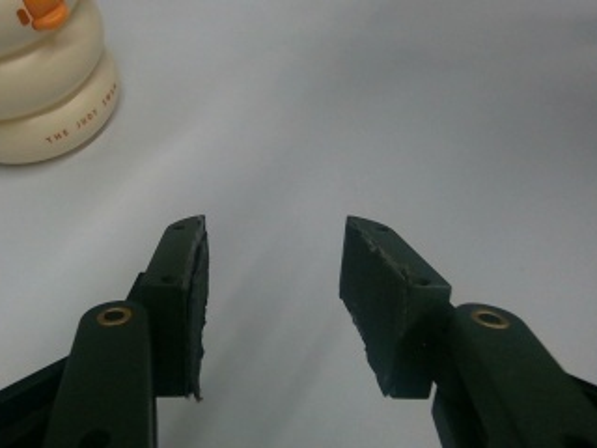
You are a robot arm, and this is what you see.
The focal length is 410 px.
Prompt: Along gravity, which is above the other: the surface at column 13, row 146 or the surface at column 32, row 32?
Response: the surface at column 32, row 32

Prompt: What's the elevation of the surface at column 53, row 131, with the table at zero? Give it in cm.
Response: 2.5cm

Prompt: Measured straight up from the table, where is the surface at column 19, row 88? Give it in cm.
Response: 5.3cm

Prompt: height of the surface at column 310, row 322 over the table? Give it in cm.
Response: 0.0cm

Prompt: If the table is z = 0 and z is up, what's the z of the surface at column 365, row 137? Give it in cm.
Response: 0.0cm

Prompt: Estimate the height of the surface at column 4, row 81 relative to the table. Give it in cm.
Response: 5.8cm

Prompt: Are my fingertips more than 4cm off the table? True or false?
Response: true

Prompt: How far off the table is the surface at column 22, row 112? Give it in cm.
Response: 4.0cm

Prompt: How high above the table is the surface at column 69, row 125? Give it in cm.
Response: 2.4cm

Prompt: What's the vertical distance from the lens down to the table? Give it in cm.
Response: 18.0cm

